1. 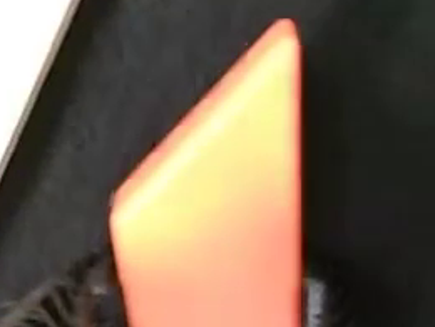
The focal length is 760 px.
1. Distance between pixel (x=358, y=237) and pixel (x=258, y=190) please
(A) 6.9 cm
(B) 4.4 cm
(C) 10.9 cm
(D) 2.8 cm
D
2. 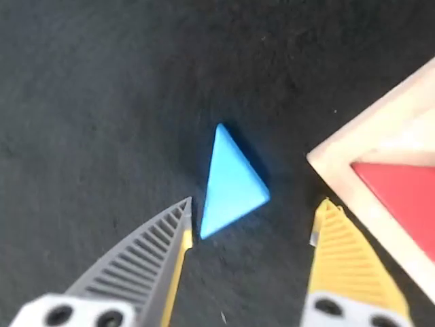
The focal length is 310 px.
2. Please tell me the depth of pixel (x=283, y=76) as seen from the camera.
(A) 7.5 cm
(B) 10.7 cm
B
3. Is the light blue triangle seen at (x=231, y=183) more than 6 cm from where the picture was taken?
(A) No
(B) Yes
B
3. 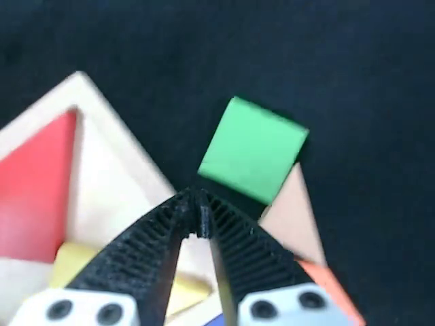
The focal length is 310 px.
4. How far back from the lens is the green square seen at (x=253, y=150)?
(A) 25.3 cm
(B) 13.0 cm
B
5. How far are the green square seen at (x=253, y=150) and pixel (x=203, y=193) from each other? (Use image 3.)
2.8 cm
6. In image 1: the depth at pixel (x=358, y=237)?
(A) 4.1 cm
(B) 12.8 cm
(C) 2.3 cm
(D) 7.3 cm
B
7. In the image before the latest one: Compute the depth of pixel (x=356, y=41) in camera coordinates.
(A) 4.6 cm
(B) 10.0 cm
B
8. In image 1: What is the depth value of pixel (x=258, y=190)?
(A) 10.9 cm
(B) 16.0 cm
A
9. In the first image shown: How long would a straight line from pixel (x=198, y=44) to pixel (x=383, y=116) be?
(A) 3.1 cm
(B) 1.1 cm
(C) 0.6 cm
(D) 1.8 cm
A
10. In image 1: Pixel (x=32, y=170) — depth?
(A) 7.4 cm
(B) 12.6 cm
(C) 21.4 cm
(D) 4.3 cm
B
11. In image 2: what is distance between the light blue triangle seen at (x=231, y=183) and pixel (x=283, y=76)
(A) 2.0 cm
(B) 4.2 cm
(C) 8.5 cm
B
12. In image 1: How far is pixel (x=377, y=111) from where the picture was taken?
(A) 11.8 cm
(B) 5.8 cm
A
